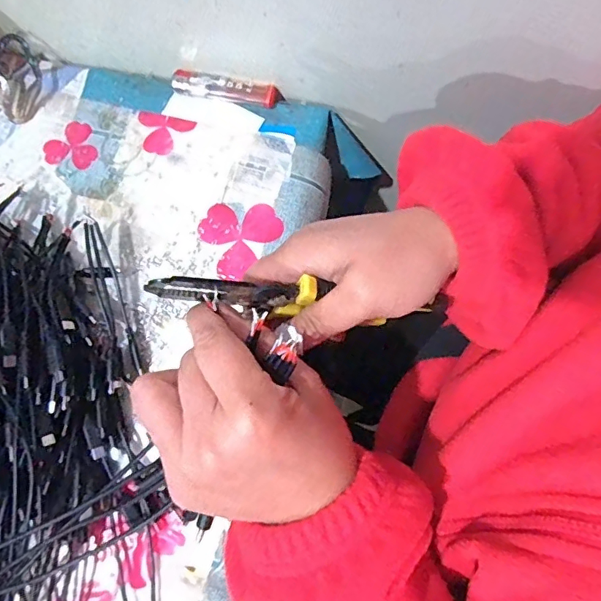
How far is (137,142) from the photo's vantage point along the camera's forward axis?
40.4 centimetres

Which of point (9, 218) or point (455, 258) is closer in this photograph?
point (455, 258)

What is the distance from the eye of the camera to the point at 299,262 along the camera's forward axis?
0.258m

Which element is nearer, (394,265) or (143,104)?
(394,265)

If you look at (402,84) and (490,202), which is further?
(402,84)

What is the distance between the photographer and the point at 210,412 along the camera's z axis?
215 millimetres

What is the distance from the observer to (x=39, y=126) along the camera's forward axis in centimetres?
40.9

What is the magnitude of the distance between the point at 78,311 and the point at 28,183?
0.413 ft

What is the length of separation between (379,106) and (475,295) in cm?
21.4

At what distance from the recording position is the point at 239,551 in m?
0.264

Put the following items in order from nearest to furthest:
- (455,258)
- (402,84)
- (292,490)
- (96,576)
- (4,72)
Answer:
(292,490) → (455,258) → (96,576) → (402,84) → (4,72)

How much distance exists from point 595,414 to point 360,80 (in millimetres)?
285

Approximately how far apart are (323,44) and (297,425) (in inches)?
10.80

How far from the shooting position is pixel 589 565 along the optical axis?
19.1 centimetres

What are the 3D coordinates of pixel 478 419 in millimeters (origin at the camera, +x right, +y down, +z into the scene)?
(107, 71, 299)

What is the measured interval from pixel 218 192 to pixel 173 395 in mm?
205

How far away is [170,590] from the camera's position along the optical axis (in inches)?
13.20

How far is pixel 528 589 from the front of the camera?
20.8cm

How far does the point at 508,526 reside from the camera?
0.240 m

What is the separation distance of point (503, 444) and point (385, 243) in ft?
0.426

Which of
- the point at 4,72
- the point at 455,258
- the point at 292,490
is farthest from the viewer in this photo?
the point at 4,72

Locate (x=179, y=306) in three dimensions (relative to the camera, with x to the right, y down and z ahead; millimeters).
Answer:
(-90, 5, 377)

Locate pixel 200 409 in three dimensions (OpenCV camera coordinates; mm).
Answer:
(-43, 47, 220)
